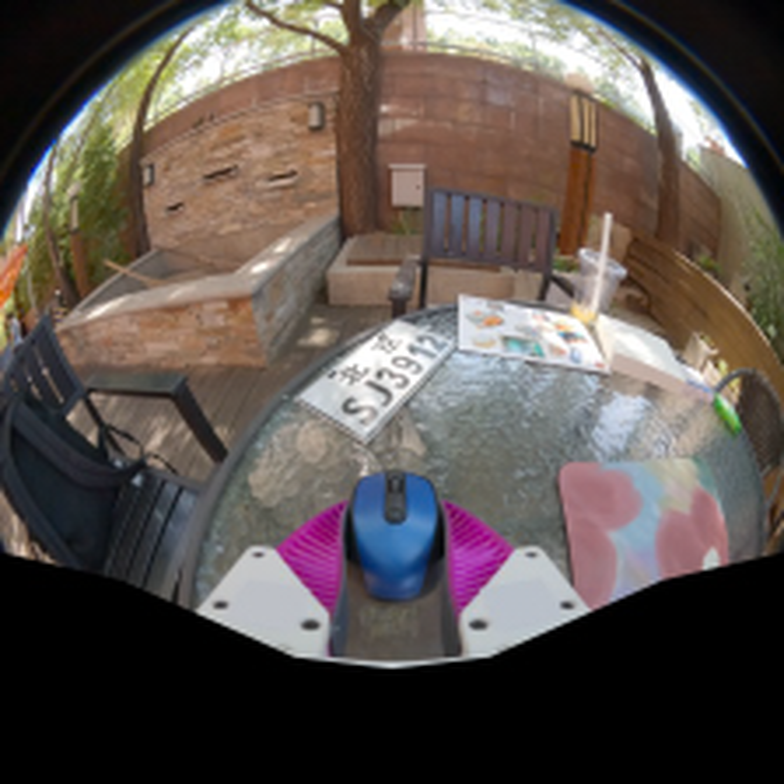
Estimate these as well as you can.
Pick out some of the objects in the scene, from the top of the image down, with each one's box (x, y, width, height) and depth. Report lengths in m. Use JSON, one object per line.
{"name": "gray utility box", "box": [388, 164, 36, 42], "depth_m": 2.403}
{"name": "black outdoor chair", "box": [388, 189, 186, 129], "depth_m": 0.921}
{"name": "clear plastic cup", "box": [570, 248, 56, 78], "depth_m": 0.416}
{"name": "open magazine", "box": [458, 294, 151, 80], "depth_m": 0.391}
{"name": "white license plate", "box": [298, 322, 157, 122], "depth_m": 0.311}

